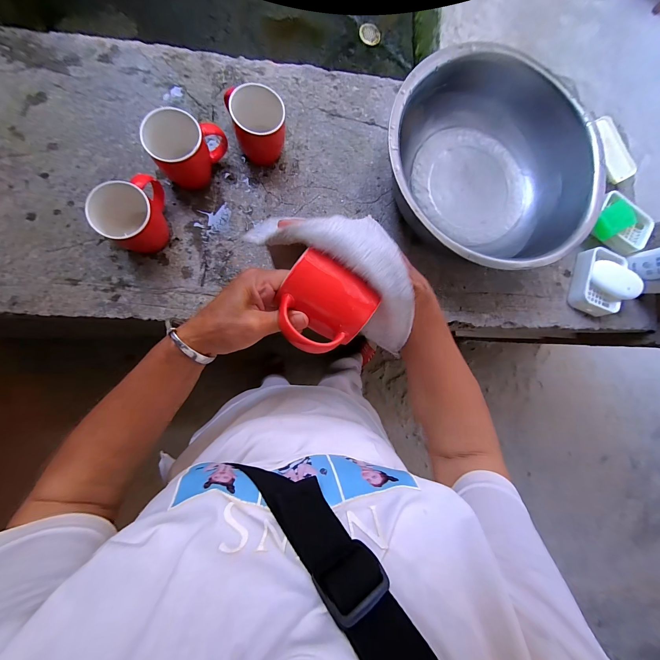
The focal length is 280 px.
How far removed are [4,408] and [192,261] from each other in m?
1.45

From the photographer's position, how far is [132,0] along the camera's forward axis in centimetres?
130.8

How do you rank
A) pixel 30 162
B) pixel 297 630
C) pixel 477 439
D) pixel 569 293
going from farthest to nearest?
pixel 569 293 → pixel 30 162 → pixel 477 439 → pixel 297 630

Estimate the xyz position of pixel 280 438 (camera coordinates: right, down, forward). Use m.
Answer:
(-0.047, 0.103, 0.267)

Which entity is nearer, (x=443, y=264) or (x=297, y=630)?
(x=297, y=630)

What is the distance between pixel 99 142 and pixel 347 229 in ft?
1.65

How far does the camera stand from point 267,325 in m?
0.26

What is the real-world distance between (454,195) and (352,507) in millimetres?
538

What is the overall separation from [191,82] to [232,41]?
4.435 feet

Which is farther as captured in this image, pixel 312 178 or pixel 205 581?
pixel 312 178

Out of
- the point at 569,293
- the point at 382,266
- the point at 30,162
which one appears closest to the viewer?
the point at 382,266

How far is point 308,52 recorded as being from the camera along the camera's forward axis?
1448mm

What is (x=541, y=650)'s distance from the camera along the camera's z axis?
0.479 feet

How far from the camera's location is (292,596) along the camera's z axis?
0.15m

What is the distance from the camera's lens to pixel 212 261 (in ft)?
1.56

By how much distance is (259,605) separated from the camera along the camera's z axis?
5.65 inches

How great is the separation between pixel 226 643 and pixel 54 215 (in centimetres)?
60.7

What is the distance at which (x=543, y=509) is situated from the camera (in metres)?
1.23

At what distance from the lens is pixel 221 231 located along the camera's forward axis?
480 millimetres

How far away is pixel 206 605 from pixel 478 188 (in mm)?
649

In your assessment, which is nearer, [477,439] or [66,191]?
[477,439]

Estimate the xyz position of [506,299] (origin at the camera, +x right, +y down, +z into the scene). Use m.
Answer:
(0.338, -0.058, 0.541)

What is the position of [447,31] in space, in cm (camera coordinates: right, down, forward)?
(55.8, -142.4, 135.0)
